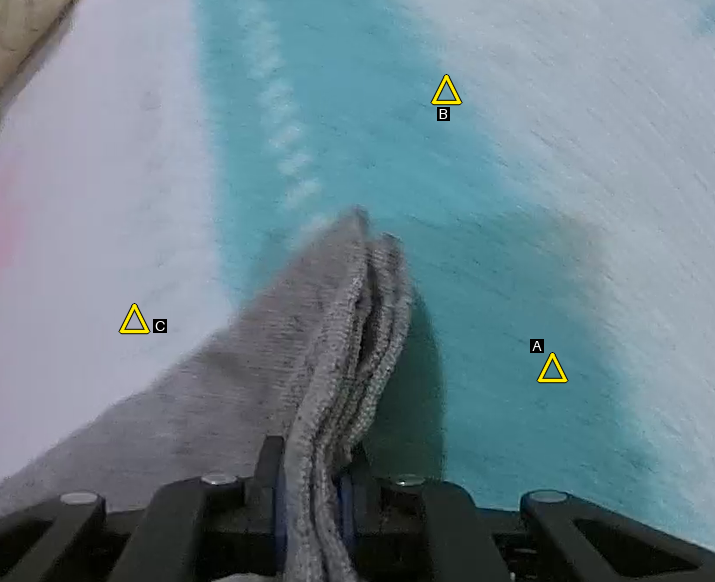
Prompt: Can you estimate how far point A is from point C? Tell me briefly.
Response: Roughly 5.9 inches.

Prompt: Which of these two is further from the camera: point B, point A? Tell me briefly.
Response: Point B is more distant.

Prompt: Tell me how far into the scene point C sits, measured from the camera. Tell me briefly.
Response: It's roughly 8.7 inches from the lens.

